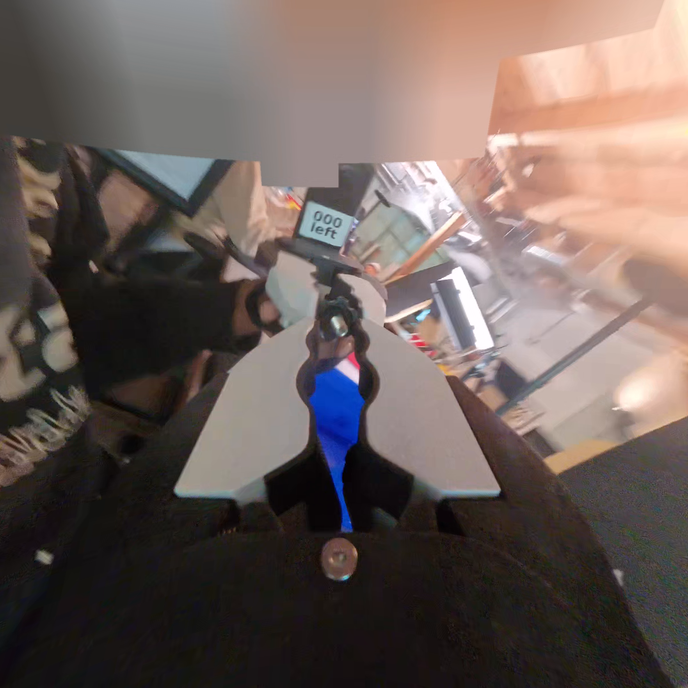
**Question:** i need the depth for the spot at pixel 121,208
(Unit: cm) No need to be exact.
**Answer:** Approx. 200cm

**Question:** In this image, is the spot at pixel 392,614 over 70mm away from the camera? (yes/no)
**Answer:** No

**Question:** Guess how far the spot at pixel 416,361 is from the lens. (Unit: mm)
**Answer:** Approx. 101mm

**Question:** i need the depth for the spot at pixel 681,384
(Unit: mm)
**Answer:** Approx. 4366mm

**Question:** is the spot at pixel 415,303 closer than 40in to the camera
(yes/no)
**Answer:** No

